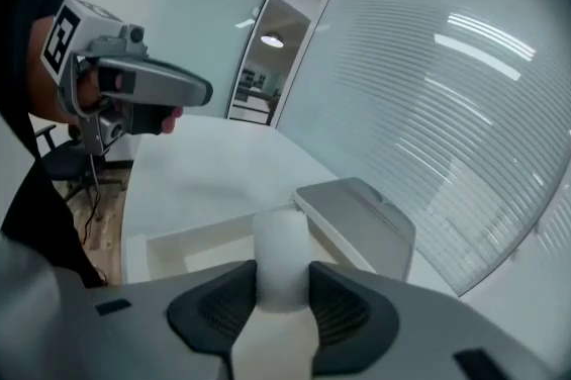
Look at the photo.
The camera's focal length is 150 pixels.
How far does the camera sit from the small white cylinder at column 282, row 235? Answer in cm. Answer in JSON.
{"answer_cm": 9.4}
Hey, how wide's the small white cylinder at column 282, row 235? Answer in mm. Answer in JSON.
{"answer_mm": 35}
